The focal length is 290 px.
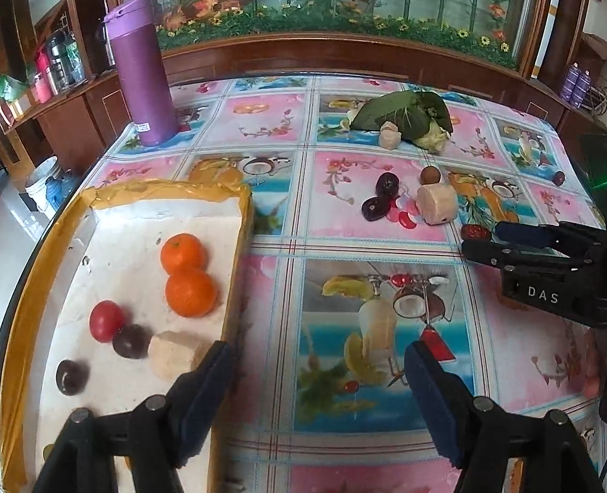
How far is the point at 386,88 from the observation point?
395 millimetres

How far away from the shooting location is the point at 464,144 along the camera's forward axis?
0.34 m

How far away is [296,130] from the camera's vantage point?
1.136 feet

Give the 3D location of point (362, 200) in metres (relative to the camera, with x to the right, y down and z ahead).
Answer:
(0.055, -0.044, 0.262)

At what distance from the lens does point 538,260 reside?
0.14 metres

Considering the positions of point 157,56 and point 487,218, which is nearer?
point 487,218

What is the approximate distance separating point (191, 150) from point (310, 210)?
187 millimetres

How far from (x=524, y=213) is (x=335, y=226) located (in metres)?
0.23

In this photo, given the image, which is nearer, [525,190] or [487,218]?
[487,218]

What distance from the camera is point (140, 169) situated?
0.32 meters

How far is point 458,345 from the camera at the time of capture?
0.567ft

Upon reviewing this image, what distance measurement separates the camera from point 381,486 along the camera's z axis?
0.12m

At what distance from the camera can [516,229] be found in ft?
0.66

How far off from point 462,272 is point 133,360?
26.5 centimetres

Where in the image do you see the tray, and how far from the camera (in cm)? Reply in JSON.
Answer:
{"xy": [239, 246], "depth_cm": 18.0}

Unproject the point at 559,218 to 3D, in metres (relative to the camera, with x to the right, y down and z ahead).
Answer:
(0.324, -0.045, 0.255)

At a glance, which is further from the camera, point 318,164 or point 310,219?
point 318,164

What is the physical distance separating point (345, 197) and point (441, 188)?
0.293 feet
